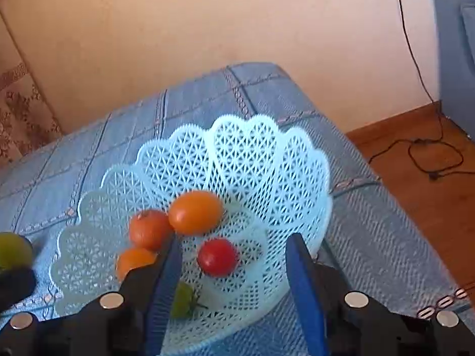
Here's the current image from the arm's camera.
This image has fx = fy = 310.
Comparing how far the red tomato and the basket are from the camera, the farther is the basket.
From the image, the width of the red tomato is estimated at 0.03 m.
